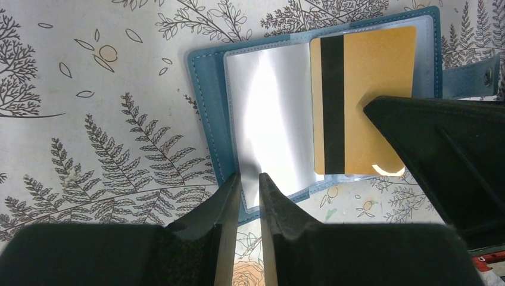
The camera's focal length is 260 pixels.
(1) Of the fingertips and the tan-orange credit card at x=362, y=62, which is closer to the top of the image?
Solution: The tan-orange credit card at x=362, y=62 is closer to the top edge than the fingertips.
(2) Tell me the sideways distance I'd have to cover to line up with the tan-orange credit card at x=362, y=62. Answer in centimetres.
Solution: 6.3cm to the right, roughly.
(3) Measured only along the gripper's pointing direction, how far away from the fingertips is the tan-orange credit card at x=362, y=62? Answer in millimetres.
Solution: About 45mm, forward only.
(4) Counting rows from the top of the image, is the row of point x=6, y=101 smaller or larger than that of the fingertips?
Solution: The row number is smaller for point x=6, y=101.
